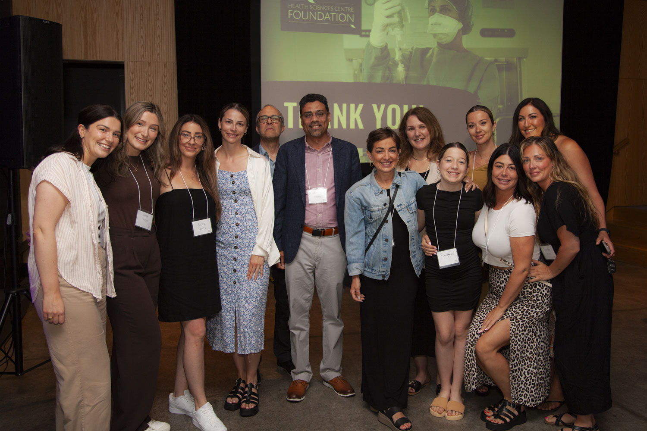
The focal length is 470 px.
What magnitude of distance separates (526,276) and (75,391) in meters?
2.16

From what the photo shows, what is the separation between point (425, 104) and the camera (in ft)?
18.1

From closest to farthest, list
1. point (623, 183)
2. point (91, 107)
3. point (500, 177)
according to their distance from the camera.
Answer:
point (91, 107)
point (500, 177)
point (623, 183)

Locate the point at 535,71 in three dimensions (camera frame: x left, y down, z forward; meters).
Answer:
(-2.68, -1.82, 5.91)

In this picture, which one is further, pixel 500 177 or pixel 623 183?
pixel 623 183

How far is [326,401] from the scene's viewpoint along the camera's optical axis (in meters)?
2.78

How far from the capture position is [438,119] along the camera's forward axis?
18.7 feet

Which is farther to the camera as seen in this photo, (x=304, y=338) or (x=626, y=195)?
(x=626, y=195)

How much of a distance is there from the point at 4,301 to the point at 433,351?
261 cm

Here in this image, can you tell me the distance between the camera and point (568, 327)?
234cm

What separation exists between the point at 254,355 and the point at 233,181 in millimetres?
1010

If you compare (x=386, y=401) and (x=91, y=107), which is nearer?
(x=91, y=107)

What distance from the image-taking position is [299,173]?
2.82m

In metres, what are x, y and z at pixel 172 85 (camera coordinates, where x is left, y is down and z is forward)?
(1.80, -1.55, 5.55)

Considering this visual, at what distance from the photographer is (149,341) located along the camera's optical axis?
7.45ft

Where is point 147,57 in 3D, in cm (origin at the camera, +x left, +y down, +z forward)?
(207, -186, 549)

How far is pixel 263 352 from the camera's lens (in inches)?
142

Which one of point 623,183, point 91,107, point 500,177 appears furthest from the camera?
point 623,183

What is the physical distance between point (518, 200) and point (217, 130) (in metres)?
3.90

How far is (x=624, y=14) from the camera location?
7121 mm

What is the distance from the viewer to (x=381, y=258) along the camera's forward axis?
246 cm

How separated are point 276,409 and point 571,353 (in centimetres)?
162

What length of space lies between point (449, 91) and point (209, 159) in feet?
12.8
